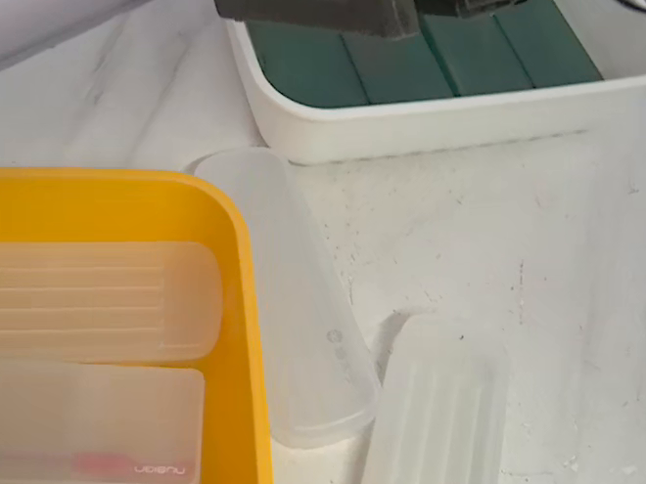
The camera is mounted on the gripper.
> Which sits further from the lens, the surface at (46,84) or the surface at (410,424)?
The surface at (46,84).
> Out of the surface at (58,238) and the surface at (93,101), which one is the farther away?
The surface at (93,101).
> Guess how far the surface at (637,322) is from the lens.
Roughly 499 millimeters.
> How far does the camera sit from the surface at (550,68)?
Roughly 595 millimeters.
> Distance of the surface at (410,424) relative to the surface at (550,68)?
Roughly 334 millimeters.
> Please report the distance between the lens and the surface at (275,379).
Roughly 415 millimeters.
